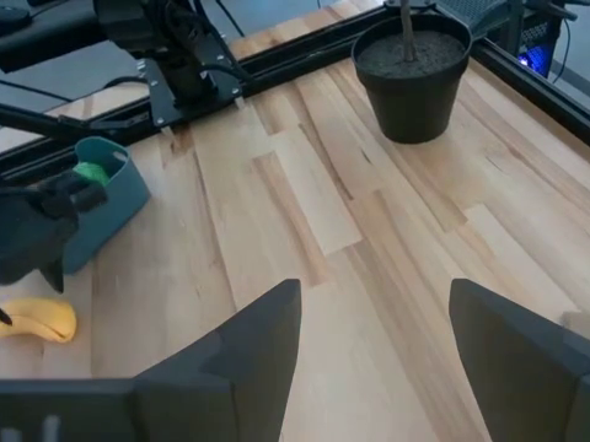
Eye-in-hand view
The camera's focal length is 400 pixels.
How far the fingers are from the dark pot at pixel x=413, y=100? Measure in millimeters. Approximately 318 mm
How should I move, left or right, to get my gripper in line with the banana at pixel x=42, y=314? Left
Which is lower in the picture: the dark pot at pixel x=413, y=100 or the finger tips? The finger tips
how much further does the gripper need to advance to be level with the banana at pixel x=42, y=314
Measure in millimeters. Approximately 215 mm
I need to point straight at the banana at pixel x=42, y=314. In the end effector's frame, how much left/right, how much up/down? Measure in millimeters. 288 mm left, 151 mm down
